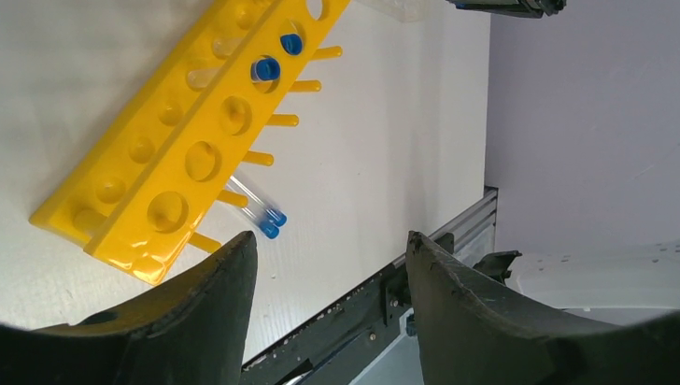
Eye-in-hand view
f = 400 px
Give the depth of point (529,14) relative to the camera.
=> 39.0 cm
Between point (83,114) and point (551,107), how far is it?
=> 71.2 cm
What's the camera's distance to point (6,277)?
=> 22.5 cm
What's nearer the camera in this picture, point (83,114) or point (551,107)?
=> Point (83,114)
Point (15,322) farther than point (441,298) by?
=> 13.3 cm
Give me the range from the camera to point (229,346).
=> 10.7 cm
